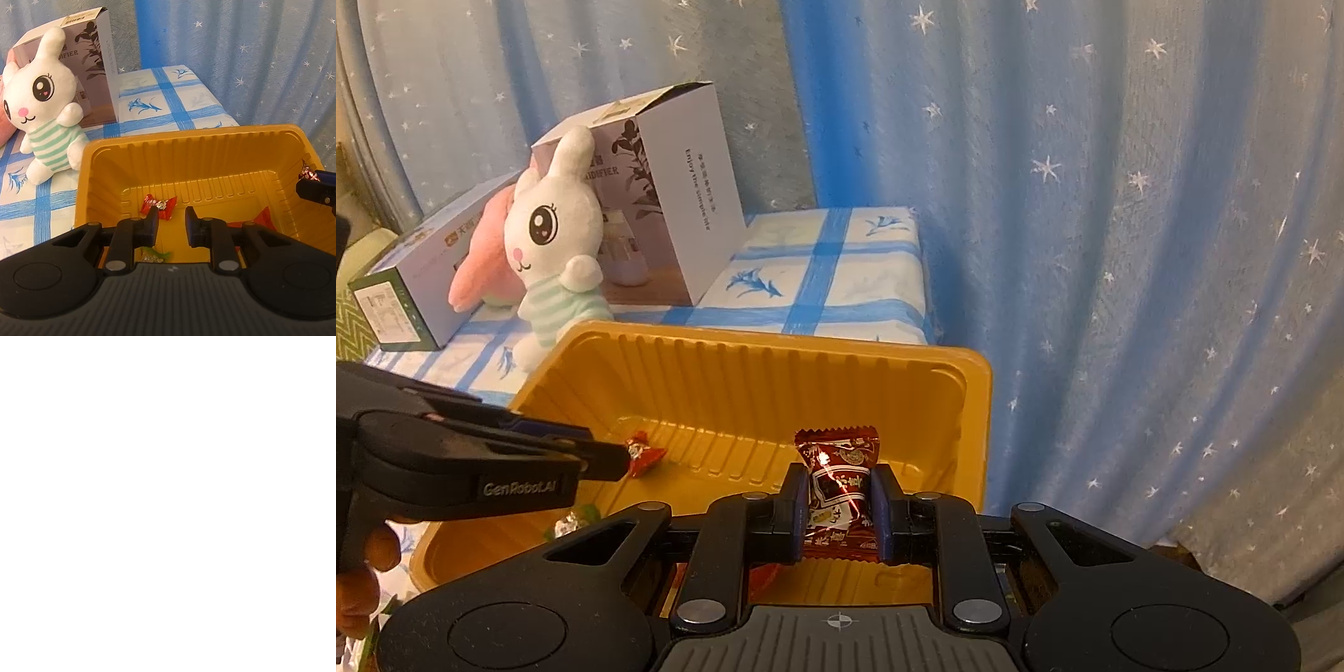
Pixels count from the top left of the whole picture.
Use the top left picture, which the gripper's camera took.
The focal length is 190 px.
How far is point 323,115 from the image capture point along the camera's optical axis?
1.920ft

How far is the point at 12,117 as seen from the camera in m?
0.183

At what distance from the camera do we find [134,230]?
94 mm

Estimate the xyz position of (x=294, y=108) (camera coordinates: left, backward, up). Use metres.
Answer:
(-0.466, -0.576, 0.217)

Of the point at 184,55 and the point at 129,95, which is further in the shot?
the point at 184,55

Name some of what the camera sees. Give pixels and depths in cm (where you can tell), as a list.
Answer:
- orange plastic tray [210,144]: 21.3 cm
- white plush rabbit [46,108]: 18.5 cm
- small red candy [159,205]
- tall white box [92,64]: 22.8 cm

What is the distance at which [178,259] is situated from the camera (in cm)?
19.5

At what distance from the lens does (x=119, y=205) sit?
0.224 metres

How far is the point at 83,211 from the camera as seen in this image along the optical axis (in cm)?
15.9

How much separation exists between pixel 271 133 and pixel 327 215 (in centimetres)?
12.4

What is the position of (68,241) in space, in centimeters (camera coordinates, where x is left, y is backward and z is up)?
(4.7, -7.8, -3.5)

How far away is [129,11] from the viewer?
32.5 cm

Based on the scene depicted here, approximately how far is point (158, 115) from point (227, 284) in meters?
0.311

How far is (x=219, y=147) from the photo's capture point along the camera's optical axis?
21.7 centimetres

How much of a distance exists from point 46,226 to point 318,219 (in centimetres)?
34.5

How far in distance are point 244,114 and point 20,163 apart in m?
0.626

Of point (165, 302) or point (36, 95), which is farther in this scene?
point (36, 95)

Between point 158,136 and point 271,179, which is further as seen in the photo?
point 271,179
